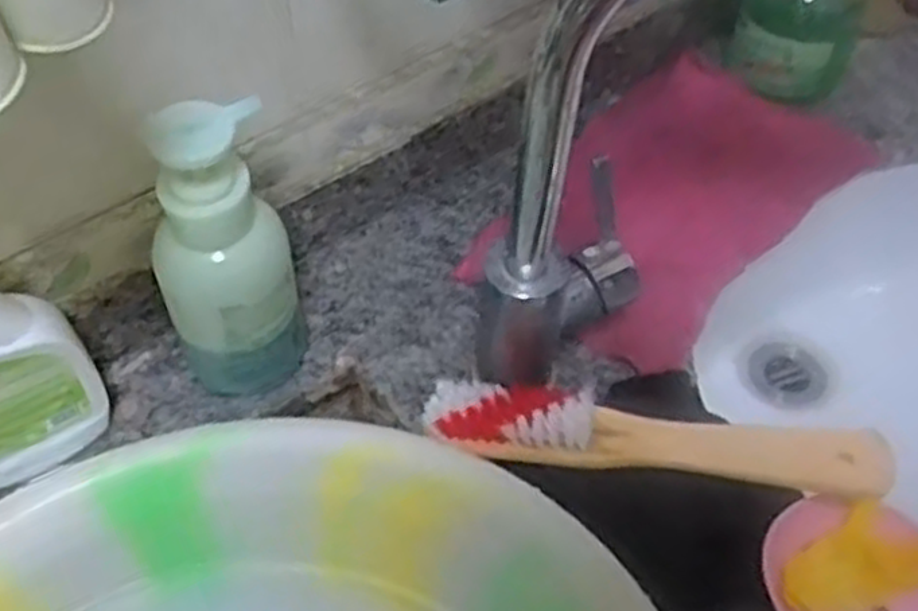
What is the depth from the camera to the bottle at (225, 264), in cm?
54.7
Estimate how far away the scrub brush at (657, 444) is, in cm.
52.4
